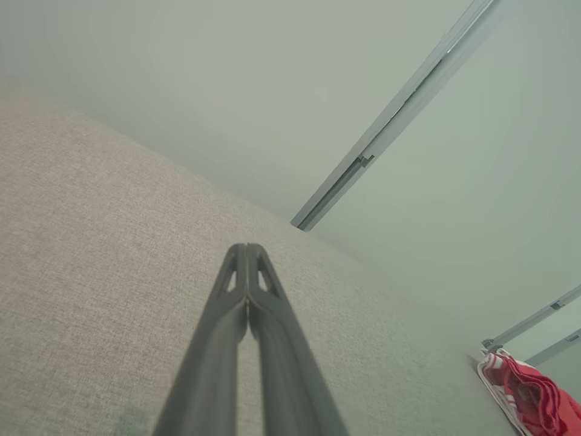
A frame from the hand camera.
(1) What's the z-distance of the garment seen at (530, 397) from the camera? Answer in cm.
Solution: 43.1 cm
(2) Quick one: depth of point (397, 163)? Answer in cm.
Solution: 78.6 cm
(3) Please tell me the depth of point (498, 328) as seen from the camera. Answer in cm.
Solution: 119.3 cm
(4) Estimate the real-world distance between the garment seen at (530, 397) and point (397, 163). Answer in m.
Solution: 0.528 m
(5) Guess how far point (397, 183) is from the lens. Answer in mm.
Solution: 817 mm
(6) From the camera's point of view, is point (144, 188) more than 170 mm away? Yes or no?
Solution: yes
